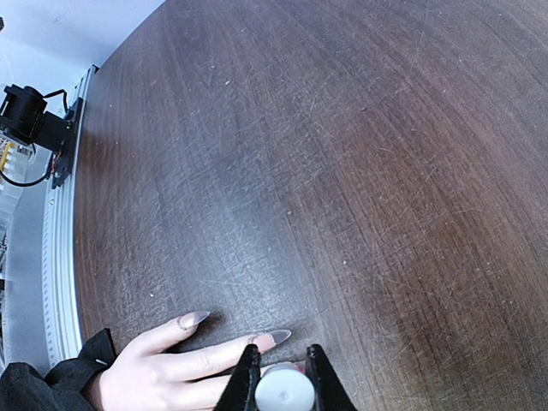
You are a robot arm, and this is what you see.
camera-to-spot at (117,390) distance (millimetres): 163
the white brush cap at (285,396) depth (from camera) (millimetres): 64
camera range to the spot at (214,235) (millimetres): 202
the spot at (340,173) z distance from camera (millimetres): 169
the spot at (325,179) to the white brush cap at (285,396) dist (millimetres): 130
